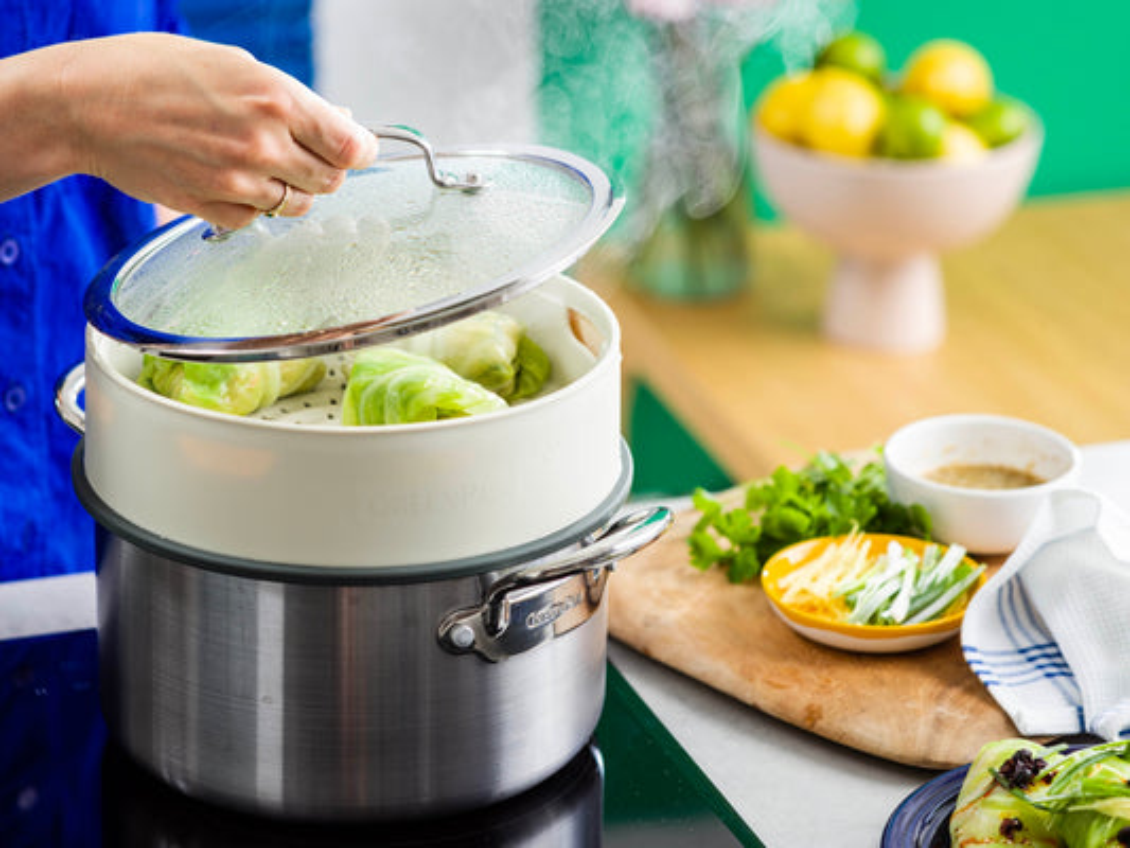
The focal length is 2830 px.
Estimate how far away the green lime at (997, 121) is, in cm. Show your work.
Opposite edges: (981, 139), (1022, 104)
Real span ≈ 5.1 cm
Span in pixels = √((1022 − 981)² + (139 − 104)²) = 54 px
Distance = focal length × real span ÷ span in pixels = 2830 × 5.1 ÷ 54 = 267.3 cm
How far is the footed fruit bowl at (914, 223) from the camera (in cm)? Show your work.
Opposite edges: (752, 145), (1042, 145)
Real span ≈ 27.3 cm
Span in pixels = 1042 − 752 = 290 px
Distance = focal length × real span ÷ span in pixels = 2830 × 27.3 ÷ 290 = 266.4 cm
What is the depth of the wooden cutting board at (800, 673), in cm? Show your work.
Opposite edges: (631, 558), (1006, 738)
Real span ≈ 23.4 cm
Span in pixels = √((1006 − 631)² + (738 − 558)²) = 416 px
Distance = focal length × real span ÷ span in pixels = 2830 × 23.4 ÷ 416 = 159.2 cm
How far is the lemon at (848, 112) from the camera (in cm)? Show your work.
Opposite edges: (856, 73), (827, 154)
Real span ≈ 7.9 cm
Span in pixels = √((856 − 827)² + (154 − 73)²) = 86 px
Distance = focal length × real span ÷ span in pixels = 2830 × 7.9 ÷ 86 = 260.0 cm
